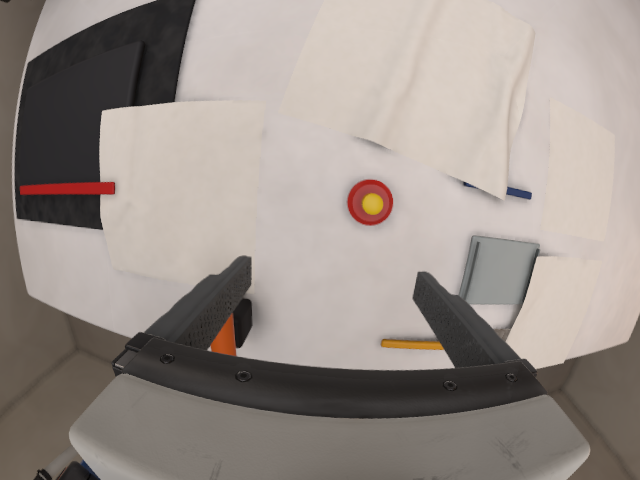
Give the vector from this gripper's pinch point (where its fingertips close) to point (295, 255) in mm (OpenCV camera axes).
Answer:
(-48, -7, 200)

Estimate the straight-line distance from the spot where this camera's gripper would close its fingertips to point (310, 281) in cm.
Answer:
21.4

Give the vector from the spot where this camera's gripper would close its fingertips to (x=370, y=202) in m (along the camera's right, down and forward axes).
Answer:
(0.056, -0.079, 0.146)

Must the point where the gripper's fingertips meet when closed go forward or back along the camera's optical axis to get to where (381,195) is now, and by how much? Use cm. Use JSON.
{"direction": "forward", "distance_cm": 16.1}

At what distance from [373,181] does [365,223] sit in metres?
0.061

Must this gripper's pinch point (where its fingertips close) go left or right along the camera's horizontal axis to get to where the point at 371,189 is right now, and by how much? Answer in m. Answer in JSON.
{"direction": "right", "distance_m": 0.060}

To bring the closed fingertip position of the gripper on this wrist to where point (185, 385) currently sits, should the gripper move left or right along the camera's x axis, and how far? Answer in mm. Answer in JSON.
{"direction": "left", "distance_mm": 46}

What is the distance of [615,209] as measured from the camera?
0.354 metres

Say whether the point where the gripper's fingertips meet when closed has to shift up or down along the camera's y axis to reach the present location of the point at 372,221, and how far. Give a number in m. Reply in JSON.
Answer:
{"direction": "up", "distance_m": 0.056}

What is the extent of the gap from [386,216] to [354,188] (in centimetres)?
6.1

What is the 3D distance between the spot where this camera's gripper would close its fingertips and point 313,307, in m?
0.234

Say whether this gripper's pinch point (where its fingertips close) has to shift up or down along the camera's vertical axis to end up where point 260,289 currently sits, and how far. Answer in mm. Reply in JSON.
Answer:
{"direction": "down", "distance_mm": 49}

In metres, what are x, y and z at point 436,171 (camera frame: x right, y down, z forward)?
(0.172, -0.101, 0.368)

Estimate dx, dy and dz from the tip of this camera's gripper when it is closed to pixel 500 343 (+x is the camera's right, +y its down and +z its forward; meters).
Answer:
(0.073, 0.018, -0.105)

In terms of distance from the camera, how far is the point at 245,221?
39.7 cm

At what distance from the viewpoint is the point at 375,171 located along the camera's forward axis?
372 mm

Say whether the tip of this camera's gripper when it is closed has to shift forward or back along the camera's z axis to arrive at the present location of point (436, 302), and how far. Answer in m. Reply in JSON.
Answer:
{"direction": "back", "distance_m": 0.047}

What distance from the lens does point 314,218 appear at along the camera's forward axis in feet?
1.286

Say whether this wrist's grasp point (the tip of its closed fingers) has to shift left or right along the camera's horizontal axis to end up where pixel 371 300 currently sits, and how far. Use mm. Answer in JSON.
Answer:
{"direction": "right", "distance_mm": 71}

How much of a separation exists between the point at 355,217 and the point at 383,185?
2.37 inches
